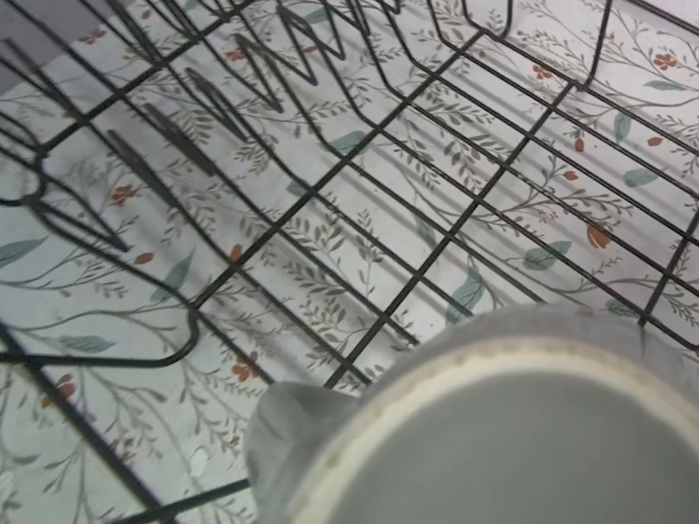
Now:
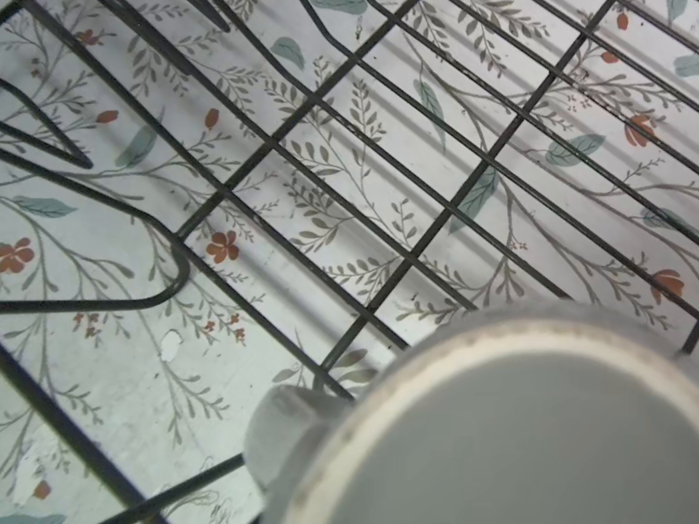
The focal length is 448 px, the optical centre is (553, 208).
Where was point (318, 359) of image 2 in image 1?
hidden
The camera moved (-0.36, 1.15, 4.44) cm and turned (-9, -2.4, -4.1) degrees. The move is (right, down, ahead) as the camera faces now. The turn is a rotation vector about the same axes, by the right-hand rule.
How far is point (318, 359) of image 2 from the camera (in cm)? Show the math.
In image 1: hidden, so can't triangulate
Depth: about 19.0 cm
